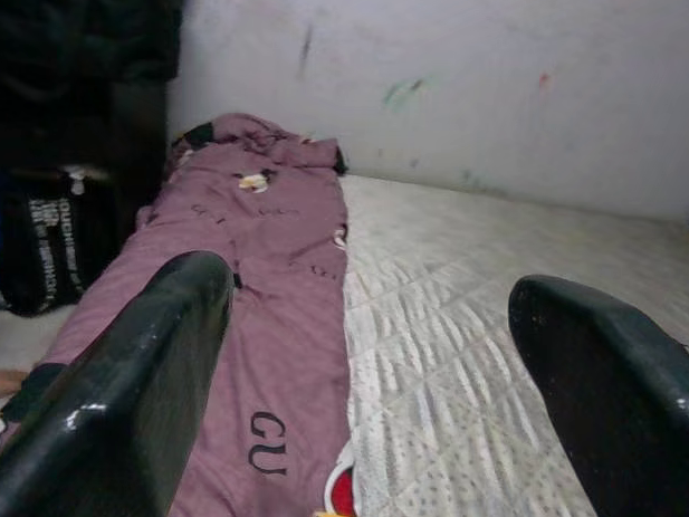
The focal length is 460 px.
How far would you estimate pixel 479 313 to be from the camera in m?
0.838

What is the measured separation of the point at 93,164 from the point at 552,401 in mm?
1159

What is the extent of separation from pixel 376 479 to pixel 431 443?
92mm

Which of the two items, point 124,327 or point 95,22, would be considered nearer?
point 124,327

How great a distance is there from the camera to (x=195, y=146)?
124.5 cm

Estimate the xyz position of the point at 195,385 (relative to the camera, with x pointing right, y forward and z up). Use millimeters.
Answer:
(-27, 82, -23)

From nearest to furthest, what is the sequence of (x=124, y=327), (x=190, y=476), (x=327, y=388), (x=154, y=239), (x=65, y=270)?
1. (x=124, y=327)
2. (x=190, y=476)
3. (x=327, y=388)
4. (x=154, y=239)
5. (x=65, y=270)

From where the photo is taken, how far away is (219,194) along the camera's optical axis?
101.3 cm

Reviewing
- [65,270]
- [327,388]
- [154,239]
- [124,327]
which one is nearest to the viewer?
[124,327]

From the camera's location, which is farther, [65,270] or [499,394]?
[65,270]

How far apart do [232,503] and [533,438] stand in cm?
40.7

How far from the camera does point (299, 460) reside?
47.4 cm

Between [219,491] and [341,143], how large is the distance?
1.161 m

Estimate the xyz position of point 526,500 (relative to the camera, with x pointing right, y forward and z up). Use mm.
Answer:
(206, 511, -275)

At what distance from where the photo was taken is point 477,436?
58.1 centimetres

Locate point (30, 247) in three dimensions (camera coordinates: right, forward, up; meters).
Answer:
(-0.751, 1.074, 0.027)

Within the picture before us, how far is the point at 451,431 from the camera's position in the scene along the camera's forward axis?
581mm

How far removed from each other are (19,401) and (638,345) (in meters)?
0.614

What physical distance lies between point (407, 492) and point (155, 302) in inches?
19.68

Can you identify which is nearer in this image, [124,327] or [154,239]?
[124,327]

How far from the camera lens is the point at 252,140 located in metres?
1.277

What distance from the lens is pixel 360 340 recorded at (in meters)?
0.712

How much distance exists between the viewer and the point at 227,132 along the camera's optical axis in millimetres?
1267
